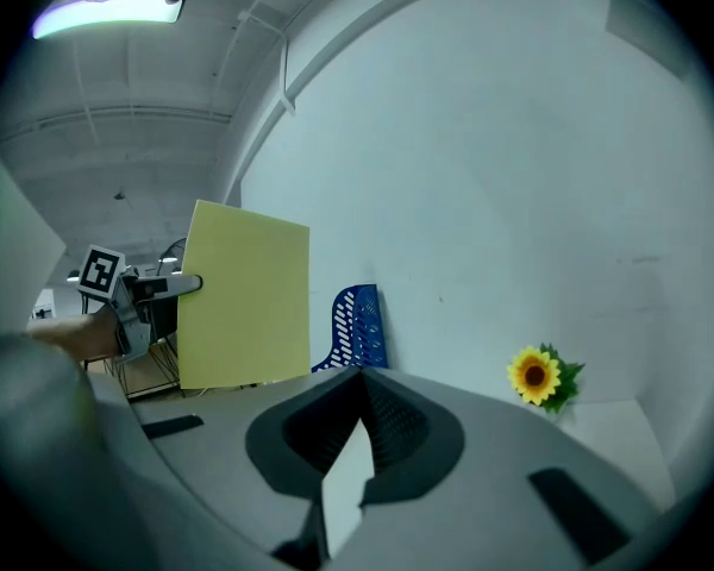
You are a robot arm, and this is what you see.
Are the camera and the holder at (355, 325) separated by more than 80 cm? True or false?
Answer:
false
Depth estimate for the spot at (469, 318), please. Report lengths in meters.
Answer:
about 0.357 m
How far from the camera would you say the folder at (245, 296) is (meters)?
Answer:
about 0.279 m
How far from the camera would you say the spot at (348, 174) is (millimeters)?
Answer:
about 526 mm
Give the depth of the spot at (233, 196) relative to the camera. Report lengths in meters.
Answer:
about 1.597 m
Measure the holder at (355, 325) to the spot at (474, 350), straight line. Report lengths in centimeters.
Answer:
about 29.0 cm
